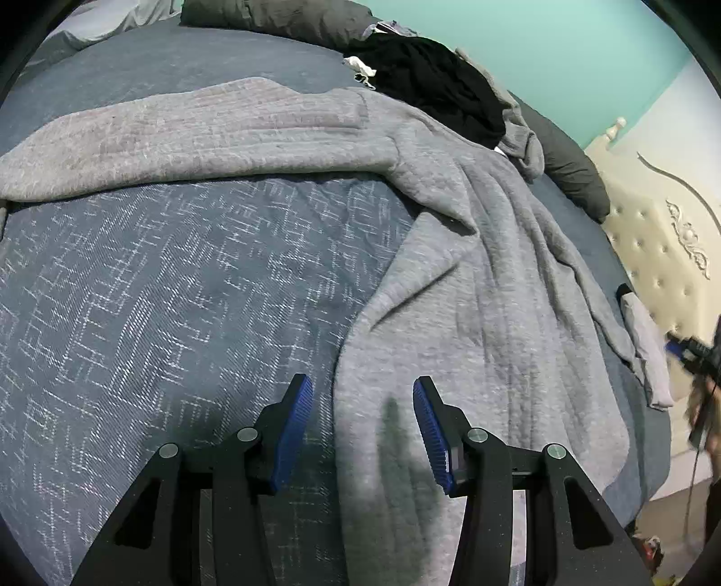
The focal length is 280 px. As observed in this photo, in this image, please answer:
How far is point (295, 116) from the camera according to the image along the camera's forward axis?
20.3 cm

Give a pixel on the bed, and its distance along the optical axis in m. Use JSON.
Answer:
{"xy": [149, 288], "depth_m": 0.108}

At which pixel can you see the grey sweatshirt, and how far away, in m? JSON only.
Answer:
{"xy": [487, 288], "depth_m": 0.212}

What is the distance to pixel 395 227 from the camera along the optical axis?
221mm

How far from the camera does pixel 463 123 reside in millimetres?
463

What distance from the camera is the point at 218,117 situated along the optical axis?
0.17 m

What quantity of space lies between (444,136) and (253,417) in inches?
16.98

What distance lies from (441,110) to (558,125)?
1.03 meters

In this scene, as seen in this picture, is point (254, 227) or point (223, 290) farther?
point (254, 227)

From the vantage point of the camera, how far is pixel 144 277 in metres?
0.11

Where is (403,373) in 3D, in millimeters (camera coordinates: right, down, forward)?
(24, 39, 156)

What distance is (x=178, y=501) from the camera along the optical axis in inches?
1.82

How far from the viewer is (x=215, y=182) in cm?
15.4

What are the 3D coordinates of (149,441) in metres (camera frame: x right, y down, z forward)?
(-0.089, 0.057, 0.080)

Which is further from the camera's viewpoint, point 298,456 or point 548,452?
point 298,456

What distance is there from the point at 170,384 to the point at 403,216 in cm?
21.2

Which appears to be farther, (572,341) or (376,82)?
(376,82)

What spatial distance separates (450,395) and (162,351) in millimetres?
159

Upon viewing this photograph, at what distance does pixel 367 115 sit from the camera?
0.855ft
